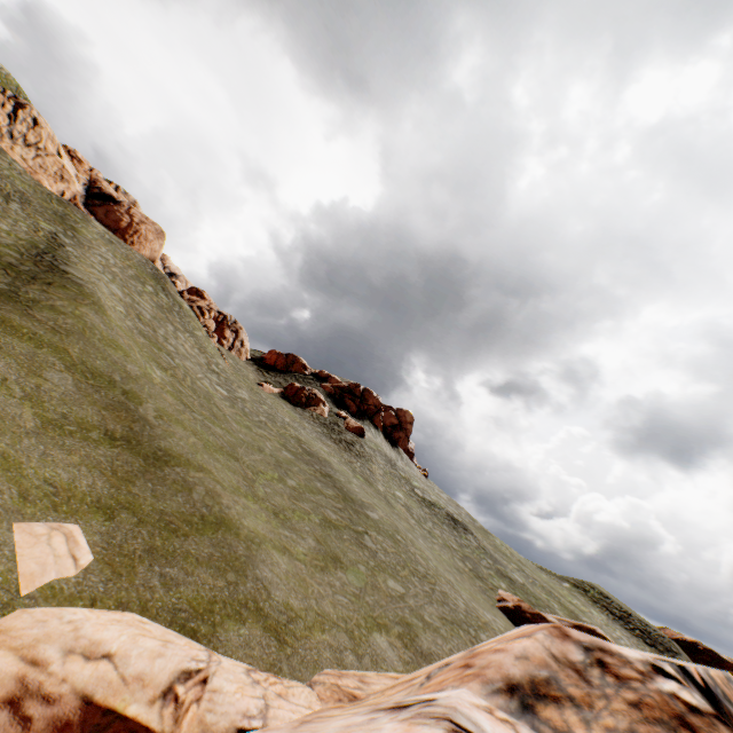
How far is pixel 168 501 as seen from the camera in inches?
450

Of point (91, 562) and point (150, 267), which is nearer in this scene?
point (91, 562)

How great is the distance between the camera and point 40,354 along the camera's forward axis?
12469 mm

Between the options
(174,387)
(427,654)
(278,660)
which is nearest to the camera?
(278,660)

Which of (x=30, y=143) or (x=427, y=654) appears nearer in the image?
(x=427, y=654)

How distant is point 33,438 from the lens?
9.66 meters

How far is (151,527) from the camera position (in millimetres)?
10023

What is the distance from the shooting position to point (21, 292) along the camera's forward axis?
1502cm

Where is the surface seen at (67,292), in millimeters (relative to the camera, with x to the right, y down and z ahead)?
(-14301, -3527, 17500)

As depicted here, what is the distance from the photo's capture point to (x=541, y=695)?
5.65 meters

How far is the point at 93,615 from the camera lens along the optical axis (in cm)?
686

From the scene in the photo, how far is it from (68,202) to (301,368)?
34.8 metres

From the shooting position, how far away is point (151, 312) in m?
29.4

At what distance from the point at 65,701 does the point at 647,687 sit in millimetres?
8766

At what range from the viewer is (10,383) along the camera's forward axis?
10570 millimetres

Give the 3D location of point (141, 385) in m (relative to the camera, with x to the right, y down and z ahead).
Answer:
(-10.00, 0.84, 16.28)

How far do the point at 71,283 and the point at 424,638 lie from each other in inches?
923

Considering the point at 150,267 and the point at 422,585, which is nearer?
the point at 422,585

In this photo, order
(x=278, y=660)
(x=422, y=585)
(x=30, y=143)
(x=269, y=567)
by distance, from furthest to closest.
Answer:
(x=30, y=143), (x=422, y=585), (x=269, y=567), (x=278, y=660)

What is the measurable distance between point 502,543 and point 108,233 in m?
67.0

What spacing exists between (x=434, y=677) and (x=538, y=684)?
210 cm

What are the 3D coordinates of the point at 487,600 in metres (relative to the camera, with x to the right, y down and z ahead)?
(8.80, 17.06, 26.70)

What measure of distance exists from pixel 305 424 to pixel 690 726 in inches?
1457
